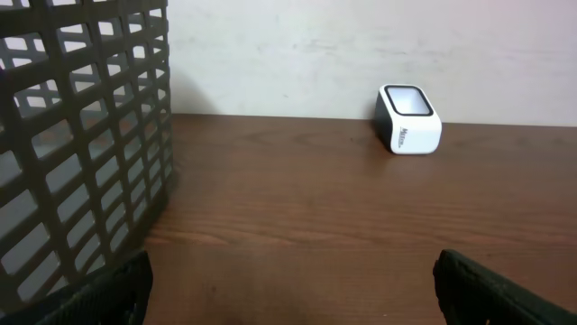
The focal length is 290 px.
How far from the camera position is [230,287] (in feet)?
0.90

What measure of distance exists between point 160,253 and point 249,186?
0.14 m

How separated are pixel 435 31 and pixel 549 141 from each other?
1.084 feet

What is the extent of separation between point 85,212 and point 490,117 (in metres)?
0.74

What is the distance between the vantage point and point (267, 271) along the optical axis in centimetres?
29.1

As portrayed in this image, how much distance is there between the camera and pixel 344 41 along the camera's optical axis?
1.763 feet

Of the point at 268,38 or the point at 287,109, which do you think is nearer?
the point at 268,38

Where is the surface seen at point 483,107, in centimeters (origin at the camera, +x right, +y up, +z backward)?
(41.5, 11.8, -62.4)

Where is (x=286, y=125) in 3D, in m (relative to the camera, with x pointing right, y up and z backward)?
(-0.009, 0.075, -0.582)

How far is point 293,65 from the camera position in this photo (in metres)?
0.56

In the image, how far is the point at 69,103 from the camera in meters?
0.17

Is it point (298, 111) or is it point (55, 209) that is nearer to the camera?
point (55, 209)

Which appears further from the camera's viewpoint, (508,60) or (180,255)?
(508,60)

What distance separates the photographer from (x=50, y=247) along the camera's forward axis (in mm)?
170

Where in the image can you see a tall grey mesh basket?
(81, 143)

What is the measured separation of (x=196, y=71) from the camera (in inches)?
21.73

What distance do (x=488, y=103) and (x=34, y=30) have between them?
0.73m

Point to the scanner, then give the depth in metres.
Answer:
(409, 119), 0.476 metres

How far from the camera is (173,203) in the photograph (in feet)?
1.21
